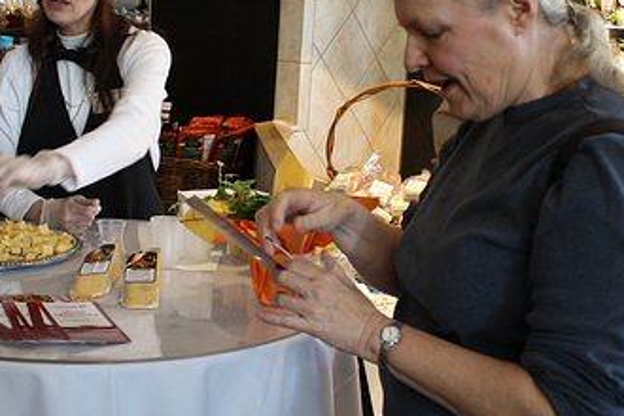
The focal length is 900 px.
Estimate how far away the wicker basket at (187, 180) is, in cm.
457.4
